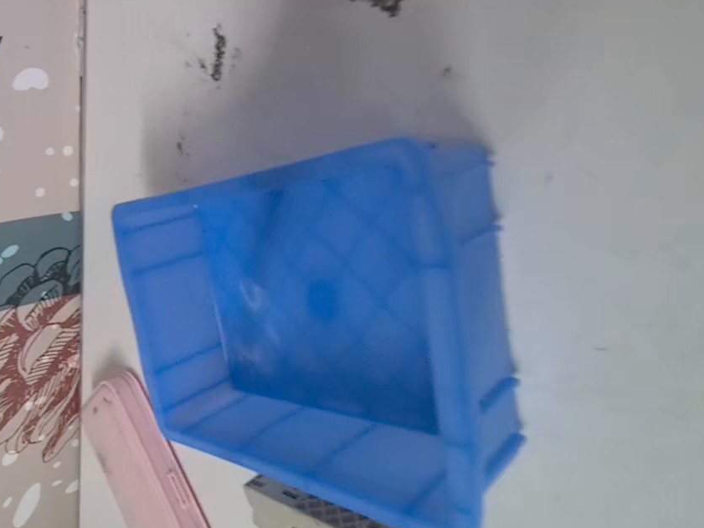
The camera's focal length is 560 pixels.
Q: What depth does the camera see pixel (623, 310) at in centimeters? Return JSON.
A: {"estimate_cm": 22.2}
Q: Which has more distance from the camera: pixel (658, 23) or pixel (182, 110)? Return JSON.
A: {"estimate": "pixel (182, 110)"}
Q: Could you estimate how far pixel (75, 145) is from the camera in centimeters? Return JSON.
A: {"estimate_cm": 44.8}
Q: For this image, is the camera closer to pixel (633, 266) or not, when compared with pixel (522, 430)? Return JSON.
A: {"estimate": true}
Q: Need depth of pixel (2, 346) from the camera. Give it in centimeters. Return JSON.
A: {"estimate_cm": 48.0}
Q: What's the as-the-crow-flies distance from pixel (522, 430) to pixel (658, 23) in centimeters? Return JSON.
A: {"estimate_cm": 14.1}
